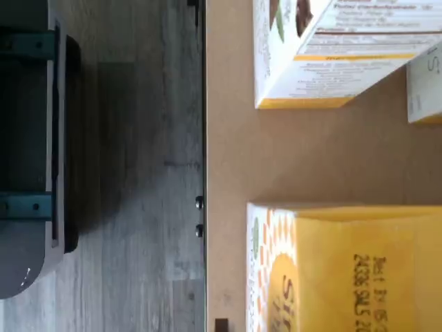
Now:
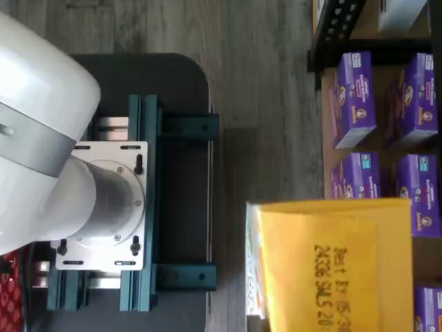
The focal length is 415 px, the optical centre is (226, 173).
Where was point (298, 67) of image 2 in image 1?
[178, 0]
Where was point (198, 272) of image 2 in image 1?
[32, 202]
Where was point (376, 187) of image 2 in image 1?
hidden
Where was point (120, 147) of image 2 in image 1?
out of view
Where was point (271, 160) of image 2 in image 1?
[149, 97]
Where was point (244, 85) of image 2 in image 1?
[121, 16]
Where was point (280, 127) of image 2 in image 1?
[158, 63]
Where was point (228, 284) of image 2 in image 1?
[103, 226]
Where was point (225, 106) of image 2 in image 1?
[99, 38]
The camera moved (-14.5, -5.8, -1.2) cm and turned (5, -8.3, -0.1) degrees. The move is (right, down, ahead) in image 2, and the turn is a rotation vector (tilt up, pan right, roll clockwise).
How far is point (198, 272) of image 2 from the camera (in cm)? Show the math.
Same point in image 1: (32, 202)
Lens distortion: small
Corrected for the turn = (32, 202) rotated by (-5, 8.3, 0.1) degrees = (100, 236)
Disparity in x = 100 - 198 = -98 px
Pixels from centre = 100 - 226 = -126 px
Depth = (focal length × move right - pixels from centre × move ahead) / disparity = (415 × (-14.5) - (-126) × (-1.2)) / (-98) = (-6017.5 - 151.2) / (-98) = -6168.7 / (-98) = 62.9 cm
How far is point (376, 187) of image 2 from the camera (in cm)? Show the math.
Same point in image 1: hidden, so can't triangulate
Estimated depth ≈ 71.0 cm
